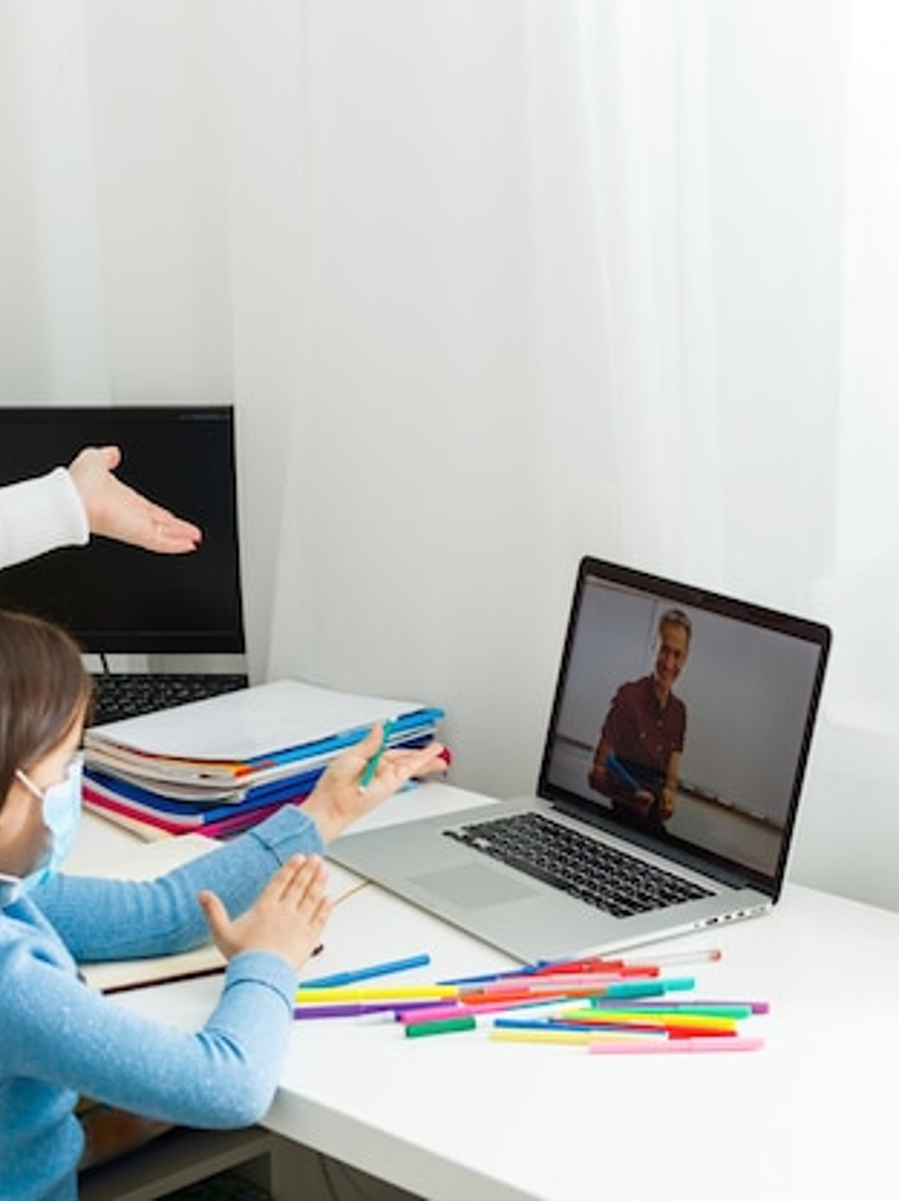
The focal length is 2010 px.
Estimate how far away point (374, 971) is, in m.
1.524
